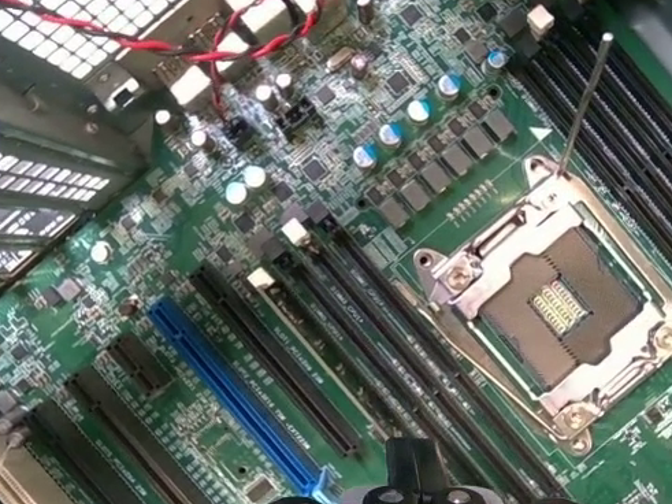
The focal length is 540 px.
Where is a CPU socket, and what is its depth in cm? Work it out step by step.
Location: (570, 317)
Edges: (489, 227), (626, 392)
Size in pixels = √((626 - 489)² + (392 - 227)²) = 214 px
Actual size ≈ 8.2 cm
Depth = focal length × actual size / size in pixels = 540 × 8.2 / 214 = 20.7 cm
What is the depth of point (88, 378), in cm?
20.0
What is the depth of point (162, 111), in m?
0.195
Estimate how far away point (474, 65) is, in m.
0.208
